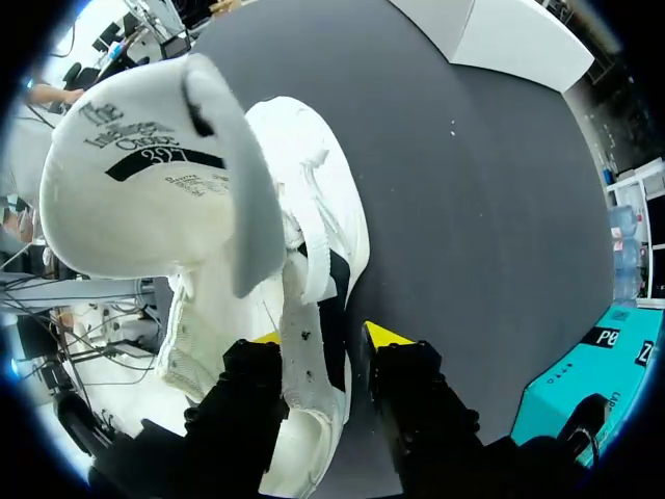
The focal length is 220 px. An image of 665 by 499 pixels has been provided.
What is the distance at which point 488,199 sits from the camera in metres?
0.16

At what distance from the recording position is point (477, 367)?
0.501 ft

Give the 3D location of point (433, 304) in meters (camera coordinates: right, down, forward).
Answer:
(0.082, 0.048, 0.163)

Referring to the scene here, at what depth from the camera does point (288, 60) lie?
0.650 feet

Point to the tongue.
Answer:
(156, 197)

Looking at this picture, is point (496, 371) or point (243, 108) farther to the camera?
point (243, 108)

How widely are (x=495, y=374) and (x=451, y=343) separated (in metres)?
0.08

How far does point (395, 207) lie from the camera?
17.2 cm

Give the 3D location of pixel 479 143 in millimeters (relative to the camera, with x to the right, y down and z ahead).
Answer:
(146, -102, 168)

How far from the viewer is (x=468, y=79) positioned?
6.89 inches

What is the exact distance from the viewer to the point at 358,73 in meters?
0.19

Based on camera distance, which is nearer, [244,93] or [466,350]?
[466,350]

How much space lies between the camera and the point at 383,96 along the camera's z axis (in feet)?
0.59

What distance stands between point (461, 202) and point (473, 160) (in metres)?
0.05

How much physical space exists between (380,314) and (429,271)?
0.05 metres

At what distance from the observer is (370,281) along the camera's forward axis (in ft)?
0.56

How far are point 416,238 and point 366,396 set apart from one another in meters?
0.14
